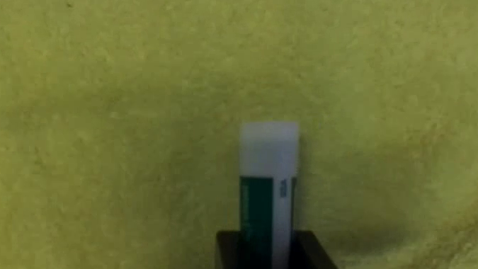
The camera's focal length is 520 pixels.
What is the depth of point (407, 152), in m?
0.18
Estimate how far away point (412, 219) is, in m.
0.19
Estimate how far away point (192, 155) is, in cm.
18.7
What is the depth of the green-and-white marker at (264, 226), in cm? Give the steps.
Real size ≈ 1.6 cm
Endpoints: (240, 226), (292, 228)
Apparent size = √((292 - 240)² + (228 - 226)²) = 52 px
Depth = focal length · real size / apparent size = 520 · 1.6 / 52 = 16.0 cm
